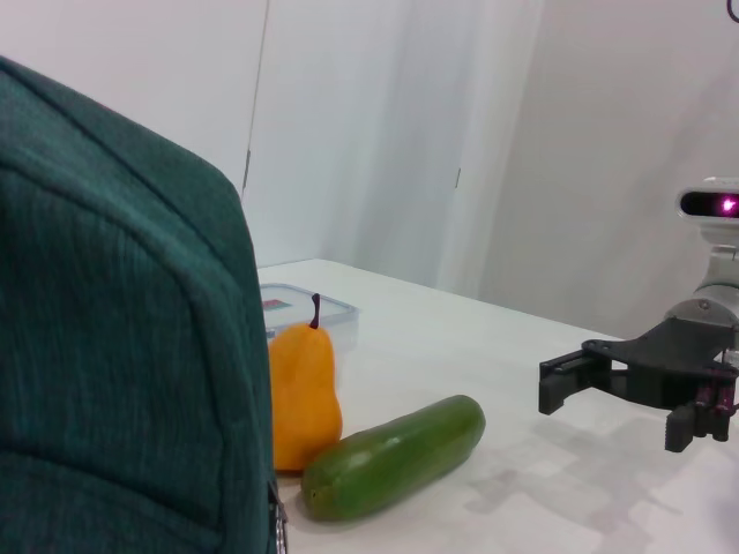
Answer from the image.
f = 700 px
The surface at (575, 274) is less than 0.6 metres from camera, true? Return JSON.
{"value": false}
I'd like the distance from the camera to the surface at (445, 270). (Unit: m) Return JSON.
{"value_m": 1.42}
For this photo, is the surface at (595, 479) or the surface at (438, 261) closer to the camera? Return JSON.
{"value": "surface at (595, 479)"}
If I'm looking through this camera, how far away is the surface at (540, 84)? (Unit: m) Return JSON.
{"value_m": 1.50}
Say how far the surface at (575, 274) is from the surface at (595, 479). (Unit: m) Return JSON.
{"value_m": 1.14}
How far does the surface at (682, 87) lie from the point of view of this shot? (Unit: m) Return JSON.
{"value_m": 1.41}
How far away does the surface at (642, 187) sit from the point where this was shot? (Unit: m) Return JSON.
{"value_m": 1.46}
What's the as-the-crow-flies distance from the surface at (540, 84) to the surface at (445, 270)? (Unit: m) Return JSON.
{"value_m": 0.45}
